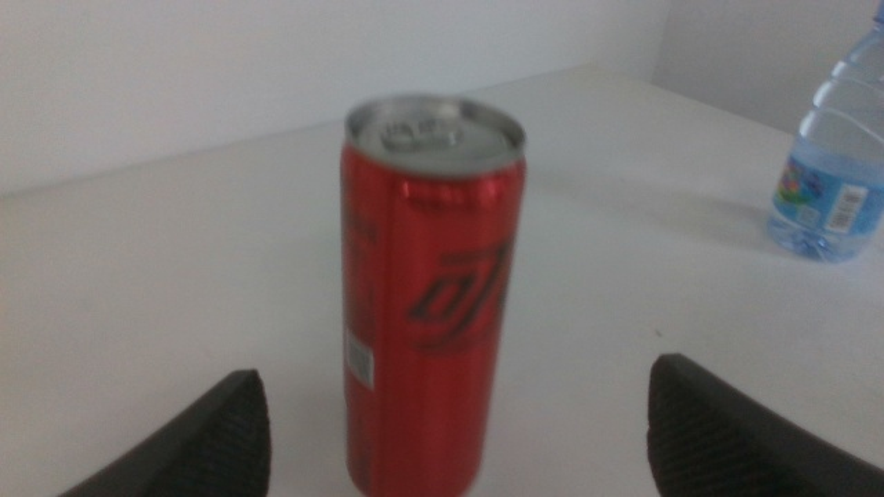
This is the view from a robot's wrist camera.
- can u tell if the bottle is left or right of gripper
- Right
- how far r the fingers from the red can
Use centimeters.
- 9.4 cm
- How far forward along the tool axis does the bottle sit relative to the gripper's fingertips (centimeters)?
- 26.3 cm
